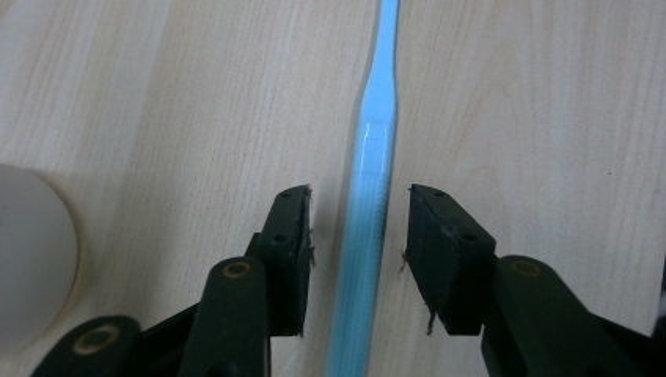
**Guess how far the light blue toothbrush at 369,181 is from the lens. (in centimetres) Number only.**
11.5

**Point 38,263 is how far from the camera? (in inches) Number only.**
4.2

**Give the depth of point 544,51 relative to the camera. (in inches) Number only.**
4.8

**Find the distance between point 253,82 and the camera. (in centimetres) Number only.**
12.6

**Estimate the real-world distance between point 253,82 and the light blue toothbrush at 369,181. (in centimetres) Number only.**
5.7

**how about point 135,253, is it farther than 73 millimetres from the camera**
Yes.

